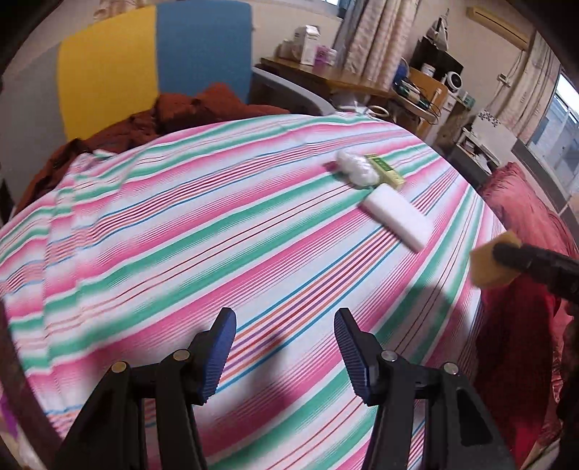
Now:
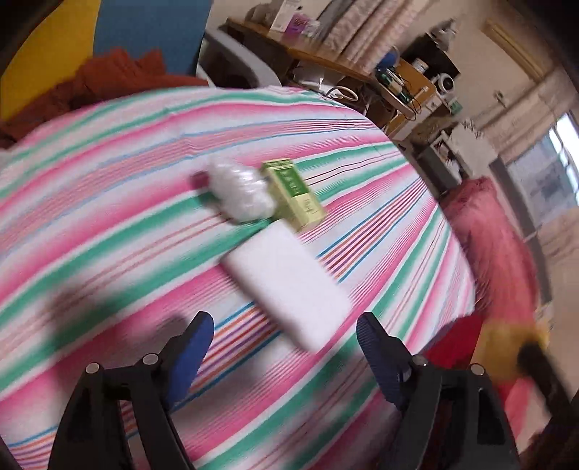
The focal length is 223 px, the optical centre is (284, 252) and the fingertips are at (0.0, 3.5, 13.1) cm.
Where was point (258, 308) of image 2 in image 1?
[386, 228]
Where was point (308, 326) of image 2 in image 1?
[416, 234]
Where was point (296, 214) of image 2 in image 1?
[391, 179]
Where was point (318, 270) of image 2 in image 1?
[413, 206]
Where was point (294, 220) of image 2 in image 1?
[391, 183]
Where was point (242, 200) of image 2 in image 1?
[362, 172]
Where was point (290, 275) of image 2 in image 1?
[400, 208]
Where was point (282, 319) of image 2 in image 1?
[401, 231]
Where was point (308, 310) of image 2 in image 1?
[414, 226]
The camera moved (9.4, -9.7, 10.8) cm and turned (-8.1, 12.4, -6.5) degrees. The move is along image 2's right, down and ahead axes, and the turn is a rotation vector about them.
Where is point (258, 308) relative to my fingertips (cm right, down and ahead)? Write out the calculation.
In image 1: (386, 228)
Lens distortion: small
Corrected for the turn = (386, 228) rotated by (8.1, -12.4, 6.5) degrees = (337, 207)
Parallax in y = 207 - 308 = -101 px
Pixels from centre = 207 - 252 = -45 px
Depth = (focal length * move down - pixels from centre * move ahead) / parallax = (223 * (-9.7) - (-45) * 10.8) / (-101) = (-2163.1 - (-486)) / (-101) = -1677.1 / (-101) = 16.6 cm
Right of the camera = (x - centre x) * depth / focal length = (258 - 284) * 16.6 / 223 = -1.9 cm
Down from the camera = (y - centre y) * depth / focal length = (308 - 252) * 16.6 / 223 = 4.2 cm
Offset = (right, down, depth) - fingertips = (-1.9, 4.2, 16.6) - (0.0, 3.5, 13.1) = (-1.9, 0.7, 3.5) cm
Between the fingers? no
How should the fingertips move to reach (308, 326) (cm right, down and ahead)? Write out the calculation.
In image 1: (416, 234)
Lens distortion: noticeable, but triangulation still works here
Corrected for the turn = (416, 234) rotated by (8.1, -12.4, 6.5) degrees = (362, 216)
Parallax in y = 216 - 326 = -110 px
Pixels from centre = 216 - 252 = -36 px
Depth = (focal length * move down - pixels from centre * move ahead) / parallax = (223 * (-9.7) - (-36) * 10.8) / (-110) = (-2163.1 - (-388.8)) / (-110) = -1774.3 / (-110) = 16.1 cm
Right of the camera: about 1.8 cm
Down from the camera: about 5.5 cm
Offset = (right, down, depth) - fingertips = (1.8, 5.5, 16.1) - (0.0, 3.5, 13.1) = (1.8, 2.0, 3.0) cm
Between the fingers? no
